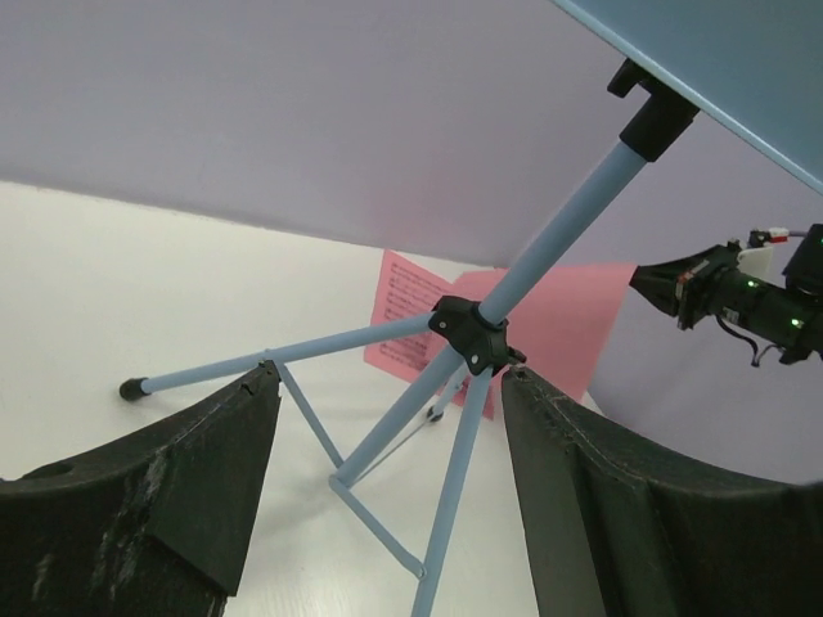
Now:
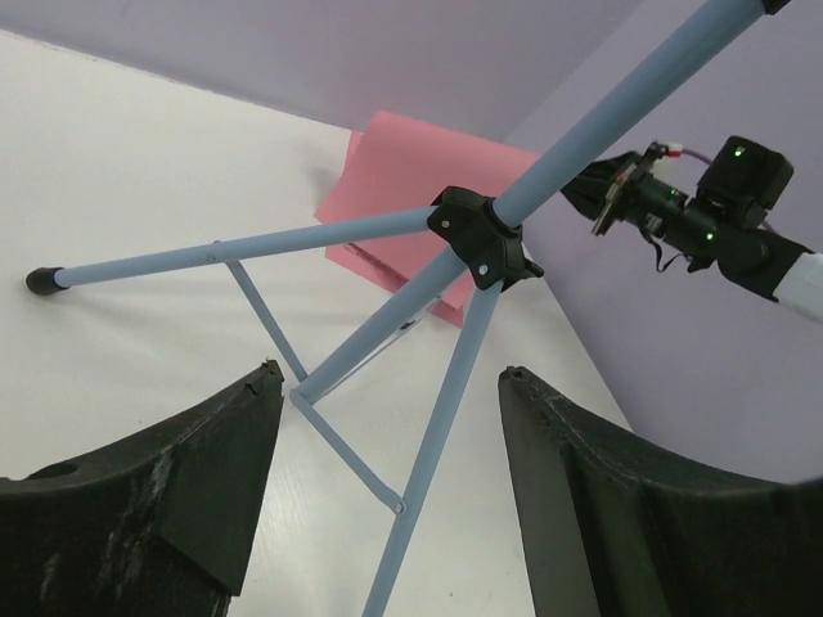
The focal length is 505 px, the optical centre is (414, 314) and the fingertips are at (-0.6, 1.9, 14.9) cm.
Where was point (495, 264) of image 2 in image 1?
[483, 354]
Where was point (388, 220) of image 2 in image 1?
[400, 326]
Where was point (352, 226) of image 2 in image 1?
[375, 329]
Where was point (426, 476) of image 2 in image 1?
[443, 538]
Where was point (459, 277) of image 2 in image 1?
[460, 367]
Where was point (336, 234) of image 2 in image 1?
[364, 336]
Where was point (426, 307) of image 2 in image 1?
[444, 396]
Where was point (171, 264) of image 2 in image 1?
[232, 369]
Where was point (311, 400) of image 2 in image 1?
[348, 484]
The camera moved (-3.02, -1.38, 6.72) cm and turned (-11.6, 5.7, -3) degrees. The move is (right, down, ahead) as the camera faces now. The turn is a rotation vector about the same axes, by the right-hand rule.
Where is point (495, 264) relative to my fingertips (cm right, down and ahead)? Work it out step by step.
Same point in image 1: (483, 354)
Lens distortion: small
Without the rotation = (483, 354) rotated by (11.6, -5.7, 3) degrees = (433, 254)
Shift in x = 433 - 495 = -62 px
Pixels from centre = 433 - 414 = 19 px
Depth = (focal length × move right - pixels from centre × move ahead) / shift = (505 × (-3.02) - 19 × 6.72) / (-62) = (-1525.1 - 127.68) / (-62) = -1652.78 / (-62) = 26.7 cm
Right of the camera = (x - centre x) × depth / focal length = (495 - 414) × 26.7 / 505 = 4.3 cm
Down from the camera = (y - centre y) × depth / focal length = (264 - 314) × 26.7 / 505 = -2.6 cm
From the fingertips = (right, down, depth) - fingertips = (4.3, -2.6, 26.7) - (-0.6, 1.9, 14.9) = (4.9, -4.5, 11.8) cm
Would the fingertips close on that exact spot? no
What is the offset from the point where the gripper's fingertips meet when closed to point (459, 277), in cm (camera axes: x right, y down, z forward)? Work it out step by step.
Same point in image 1: (460, 367)
Lens distortion: small
Without the rotation = (460, 367) rotated by (11.6, -5.7, 3) degrees = (409, 265)
Shift in x = 409 - 459 = -50 px
Pixels from centre = 409 - 414 = -5 px
Depth = (focal length × move right - pixels from centre × move ahead) / shift = (505 × (-3.02) - (-5) × 6.72) / (-50) = (-1525.1 - (-33.6)) / (-50) = -1491.5 / (-50) = 29.8 cm
Right of the camera = (x - centre x) × depth / focal length = (459 - 414) × 29.8 / 505 = 2.7 cm
Down from the camera = (y - centre y) × depth / focal length = (277 - 314) × 29.8 / 505 = -2.2 cm
From the fingertips = (right, down, depth) - fingertips = (2.7, -2.2, 29.8) - (-0.6, 1.9, 14.9) = (3.3, -4.1, 14.9) cm
Would the fingertips close on that exact spot? no
